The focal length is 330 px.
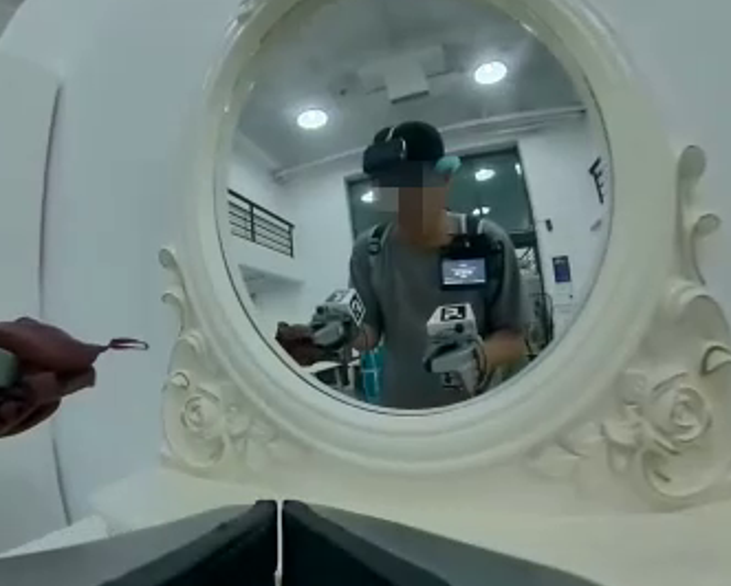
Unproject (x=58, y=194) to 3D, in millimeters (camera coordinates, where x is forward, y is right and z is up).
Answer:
(607, -745, 281)

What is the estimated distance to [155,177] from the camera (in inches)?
19.11

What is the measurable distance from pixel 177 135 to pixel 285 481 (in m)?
0.55

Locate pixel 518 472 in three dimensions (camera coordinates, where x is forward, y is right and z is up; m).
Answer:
(0.277, 0.146, -0.156)

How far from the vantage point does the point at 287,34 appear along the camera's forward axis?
0.43m

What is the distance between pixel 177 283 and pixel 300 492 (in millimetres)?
310

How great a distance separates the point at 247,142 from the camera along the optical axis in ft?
1.44

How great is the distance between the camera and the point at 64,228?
580mm

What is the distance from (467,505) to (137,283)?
57.1cm

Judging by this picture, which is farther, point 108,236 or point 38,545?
point 108,236

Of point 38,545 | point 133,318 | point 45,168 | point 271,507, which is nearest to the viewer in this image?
point 271,507

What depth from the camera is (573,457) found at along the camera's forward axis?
0.27 metres

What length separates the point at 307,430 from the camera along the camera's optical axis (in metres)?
0.32

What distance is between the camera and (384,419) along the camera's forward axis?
31.9 cm

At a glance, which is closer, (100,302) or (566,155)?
(566,155)

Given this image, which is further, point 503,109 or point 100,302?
point 100,302

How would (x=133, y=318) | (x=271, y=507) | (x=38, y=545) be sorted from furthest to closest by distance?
(x=133, y=318)
(x=38, y=545)
(x=271, y=507)

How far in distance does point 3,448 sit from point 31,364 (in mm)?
695

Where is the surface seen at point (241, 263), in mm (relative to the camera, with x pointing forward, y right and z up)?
(419, -162, 42)

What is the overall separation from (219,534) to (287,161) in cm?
43.0

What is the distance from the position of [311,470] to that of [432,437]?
14.0cm

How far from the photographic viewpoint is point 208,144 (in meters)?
0.42

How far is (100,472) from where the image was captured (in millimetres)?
480
